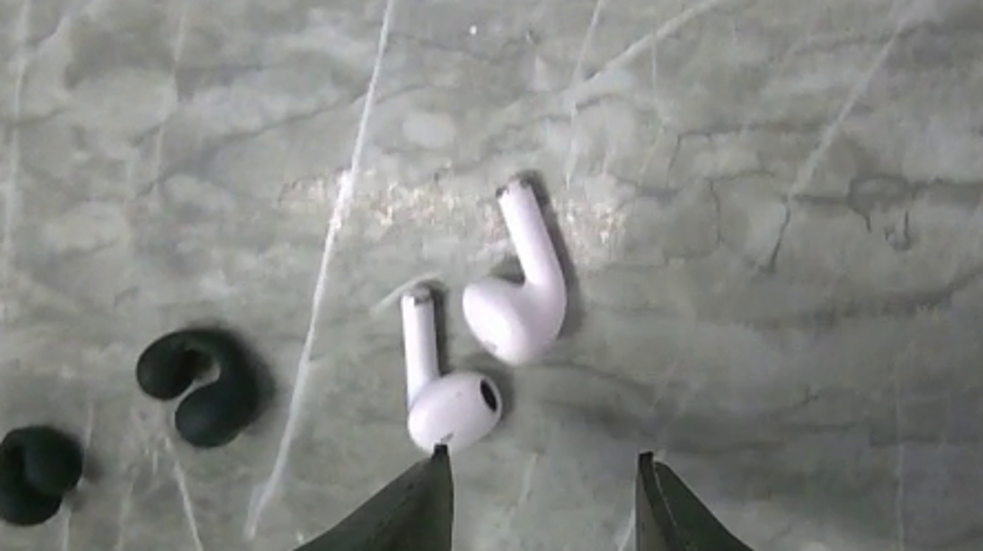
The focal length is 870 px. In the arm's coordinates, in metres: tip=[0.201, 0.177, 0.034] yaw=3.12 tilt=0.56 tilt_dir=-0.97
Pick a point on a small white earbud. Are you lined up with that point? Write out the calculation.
Small white earbud: pixel (514, 319)
Spot straight below the gripper: (585, 422)
Error right in the image: about -0.010 m
Error up in the image: about 0.024 m
Image right, in the arm's axes = (cos(yaw), sin(yaw)) = (cos(3.12), sin(3.12)) = (-1.000, 0.022)
Image up, in the arm's axes = (-sin(yaw), cos(yaw)) = (-0.022, -1.000)
Move = error right * image right + error up * image up = -0.010 * (-1.000, 0.022) + 0.024 * (-0.022, -1.000) = (0.009, -0.024) m
Target = tip + move = (0.201, 0.177) + (0.009, -0.024) = (0.210, 0.153) m
Distance to move = sqrt(0.009^2 + (-0.024)^2) = 0.026 m
Lined up (within 0.02 m)? 0.026 >= 0.02, so no
